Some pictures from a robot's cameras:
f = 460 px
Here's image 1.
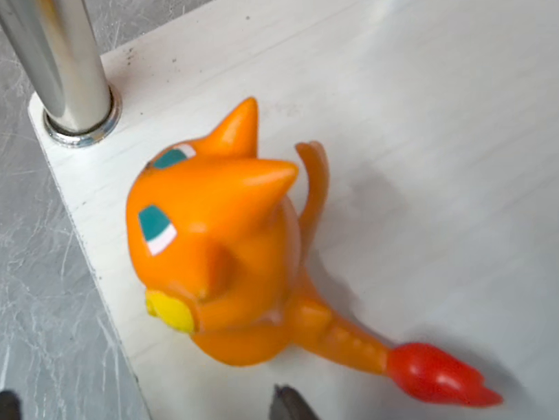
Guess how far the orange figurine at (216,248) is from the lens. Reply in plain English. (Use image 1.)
From where the picture was taken, the orange figurine at (216,248) is about 8.8 cm away.

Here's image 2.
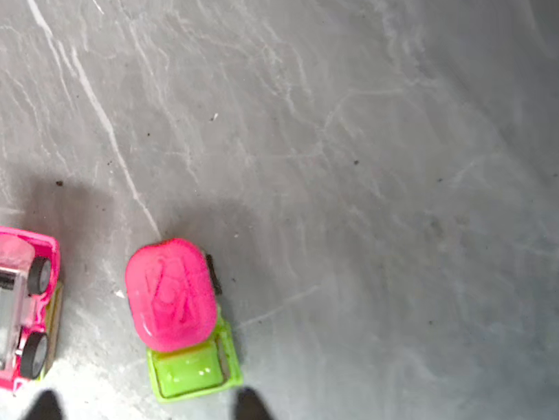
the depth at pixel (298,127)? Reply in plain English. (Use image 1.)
The range from the camera to pixel (298,127) is 17.0 cm.

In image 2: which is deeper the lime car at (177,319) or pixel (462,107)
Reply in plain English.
Given the lime car at (177,319) and pixel (462,107), the farther one from the lens is pixel (462,107).

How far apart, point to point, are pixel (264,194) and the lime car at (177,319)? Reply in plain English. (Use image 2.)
The estimated distance from the lime car at (177,319) to pixel (264,194) is 5.5 cm.

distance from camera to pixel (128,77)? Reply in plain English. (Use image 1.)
From the look of it, pixel (128,77) is 17.1 cm from the camera.

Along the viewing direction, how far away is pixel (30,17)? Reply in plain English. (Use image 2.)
From where the picture was taken, pixel (30,17) is about 15.3 cm away.

